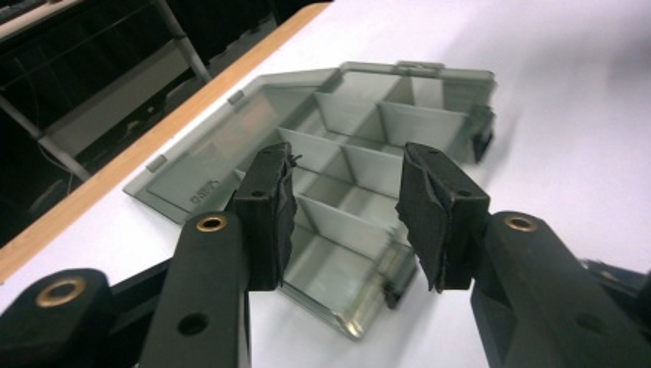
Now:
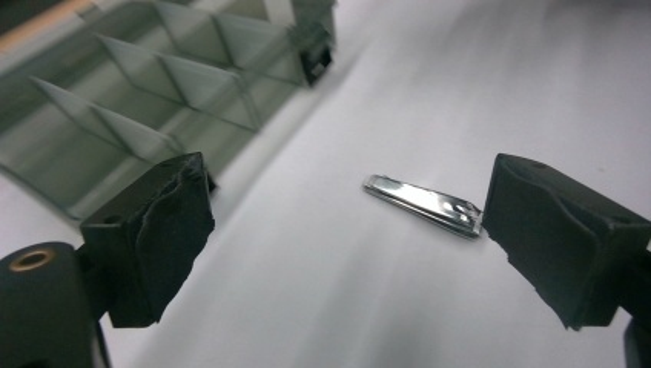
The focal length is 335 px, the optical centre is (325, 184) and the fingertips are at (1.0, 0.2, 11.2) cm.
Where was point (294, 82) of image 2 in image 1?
[462, 160]
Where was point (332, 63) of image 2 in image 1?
[493, 139]
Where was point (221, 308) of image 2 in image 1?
out of view
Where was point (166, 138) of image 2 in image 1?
[391, 233]
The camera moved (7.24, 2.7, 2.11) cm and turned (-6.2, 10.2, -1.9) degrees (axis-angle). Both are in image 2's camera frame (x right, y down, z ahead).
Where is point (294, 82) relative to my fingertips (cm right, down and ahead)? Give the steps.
In image 1: (462, 160)
Lens distortion: small
With the camera's turn undone = (462, 160) rotated by (6.2, -10.2, 1.9) degrees = (399, 129)
Parallax in x = 399 - 294 = 105 px
Pixels from centre = 399 - 325 = 74 px
Depth = (focal length × move right - pixels from centre × move ahead) / parallax = (335 × 7.24 - 74 × 2.11) / 105 = (2425.4 - 156.14) / 105 = 2269.26 / 105 = 21.6 cm
Right of the camera = (x - centre x) × depth / focal length = (294 - 325) × 21.6 / 335 = -2.0 cm
Down from the camera = (y - centre y) × depth / focal length = (82 - 184) × 21.6 / 335 = -6.6 cm
From the fingertips = (right, down, depth) - fingertips = (-2.0, -6.6, 21.6) - (1.0, 0.2, 11.2) = (-3.0, -6.8, 10.4) cm
Is that point where the fingertips would close? no
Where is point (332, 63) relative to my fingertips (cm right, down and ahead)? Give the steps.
In image 1: (493, 139)
Lens distortion: small
With the camera's turn undone = (493, 139) rotated by (6.2, -10.2, 1.9) degrees = (428, 110)
Parallax in x = 428 - 332 = 96 px
Pixels from centre = 428 - 325 = 103 px
Depth = (focal length × move right - pixels from centre × move ahead) / parallax = (335 × 7.24 - 103 × 2.11) / 96 = (2425.4 - 217.33) / 96 = 2208.07 / 96 = 23.0 cm
Right of the camera = (x - centre x) × depth / focal length = (332 - 325) × 23.0 / 335 = 0.5 cm
Down from the camera = (y - centre y) × depth / focal length = (63 - 184) × 23.0 / 335 = -8.3 cm
From the fingertips = (right, down, depth) - fingertips = (0.5, -8.3, 23.0) - (1.0, 0.2, 11.2) = (-0.5, -8.5, 11.8) cm
Is that point where the fingertips would close? no
